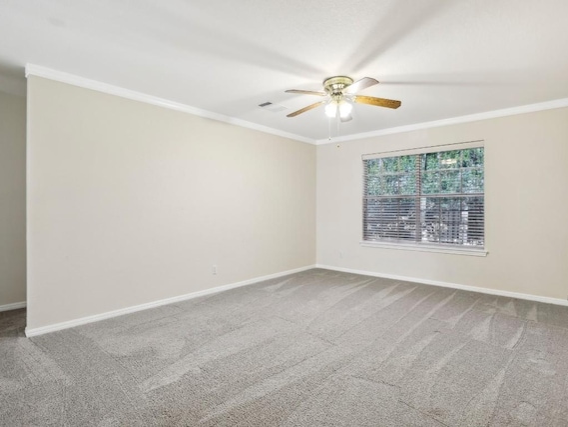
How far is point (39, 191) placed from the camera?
3.00 m

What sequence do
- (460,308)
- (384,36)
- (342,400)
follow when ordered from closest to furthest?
(342,400) < (384,36) < (460,308)

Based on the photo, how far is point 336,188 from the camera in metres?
6.04

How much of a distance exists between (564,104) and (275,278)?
4628 millimetres

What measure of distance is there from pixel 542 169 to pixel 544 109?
77 cm

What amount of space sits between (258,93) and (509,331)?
3674 millimetres

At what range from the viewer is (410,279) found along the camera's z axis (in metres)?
5.14

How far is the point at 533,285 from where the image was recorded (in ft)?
13.6

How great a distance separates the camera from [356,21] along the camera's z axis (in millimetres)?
2207

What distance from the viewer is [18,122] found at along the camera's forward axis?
3.80m

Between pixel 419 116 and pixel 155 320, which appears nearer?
pixel 155 320

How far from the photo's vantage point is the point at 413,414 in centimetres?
188

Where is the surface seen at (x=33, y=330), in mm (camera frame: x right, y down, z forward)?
(-2428, 1130, 2960)

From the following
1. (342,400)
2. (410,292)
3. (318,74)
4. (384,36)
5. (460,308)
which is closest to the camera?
(342,400)

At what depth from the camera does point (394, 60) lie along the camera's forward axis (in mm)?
2802

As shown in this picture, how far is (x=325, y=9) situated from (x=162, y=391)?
2.80 meters

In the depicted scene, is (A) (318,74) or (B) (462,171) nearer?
(A) (318,74)

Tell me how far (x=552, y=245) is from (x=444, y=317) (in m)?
1.86

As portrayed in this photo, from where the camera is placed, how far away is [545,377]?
2.29 m

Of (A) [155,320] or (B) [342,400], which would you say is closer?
(B) [342,400]

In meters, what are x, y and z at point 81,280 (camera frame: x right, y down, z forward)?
(-2.16, 0.71, 3.27)

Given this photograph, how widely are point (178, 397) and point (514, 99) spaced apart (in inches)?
188

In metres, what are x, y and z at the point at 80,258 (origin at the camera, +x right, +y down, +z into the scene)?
(-2.17, 0.48, 3.26)
